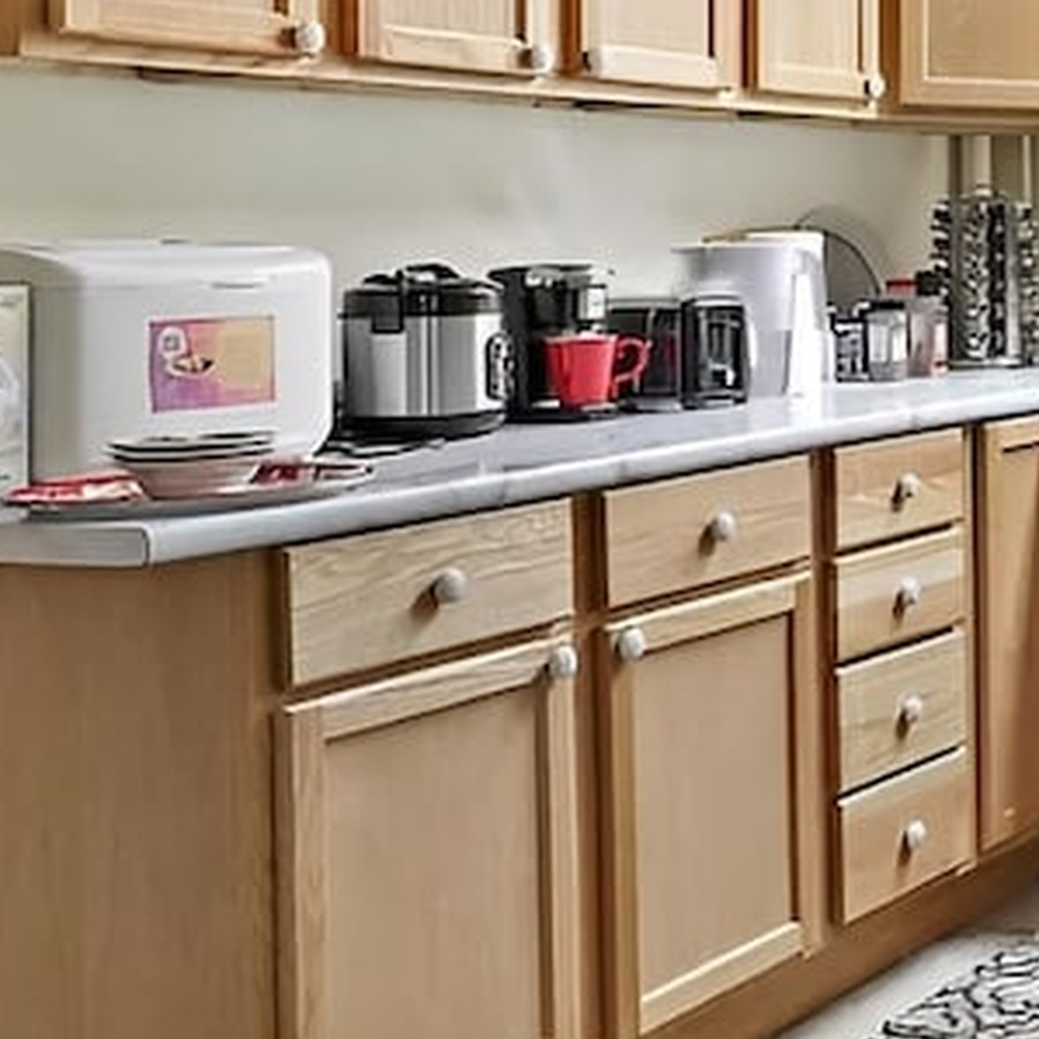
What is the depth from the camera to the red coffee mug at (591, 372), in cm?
380.3
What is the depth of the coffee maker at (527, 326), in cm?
380.9
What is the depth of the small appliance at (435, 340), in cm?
343.9
